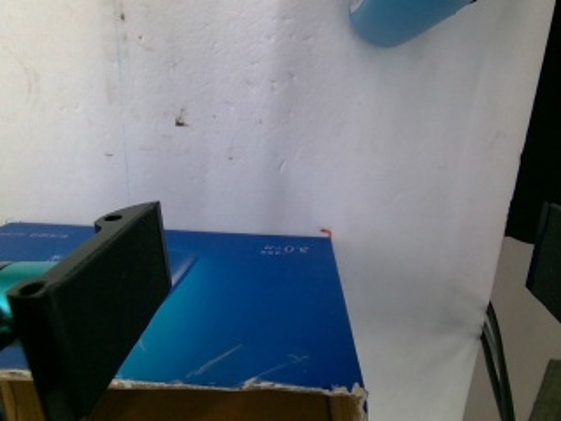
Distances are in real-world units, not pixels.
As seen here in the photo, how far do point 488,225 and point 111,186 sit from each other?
11.71 inches

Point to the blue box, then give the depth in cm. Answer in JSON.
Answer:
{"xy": [232, 307], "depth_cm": 19.7}

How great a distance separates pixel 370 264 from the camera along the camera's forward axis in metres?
0.309

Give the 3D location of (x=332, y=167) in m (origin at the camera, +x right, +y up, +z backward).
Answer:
(0.040, 0.033, -0.287)

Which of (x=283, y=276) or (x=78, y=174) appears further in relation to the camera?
(x=78, y=174)

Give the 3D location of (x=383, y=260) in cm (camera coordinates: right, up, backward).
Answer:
(8.5, -4.1, -30.8)

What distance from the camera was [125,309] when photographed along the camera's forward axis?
81 mm

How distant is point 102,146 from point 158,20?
0.098m

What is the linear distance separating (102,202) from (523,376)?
1322mm

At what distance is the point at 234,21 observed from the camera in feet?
0.855

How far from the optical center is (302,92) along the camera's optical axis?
272 millimetres

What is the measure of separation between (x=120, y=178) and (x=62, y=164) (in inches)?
1.65

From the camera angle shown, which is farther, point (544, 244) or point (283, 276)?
point (283, 276)

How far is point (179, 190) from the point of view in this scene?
0.296m

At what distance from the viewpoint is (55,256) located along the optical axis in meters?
0.249

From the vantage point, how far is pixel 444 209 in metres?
0.293

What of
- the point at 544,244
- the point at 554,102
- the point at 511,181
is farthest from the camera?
the point at 554,102

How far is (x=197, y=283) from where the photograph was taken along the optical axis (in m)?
0.221
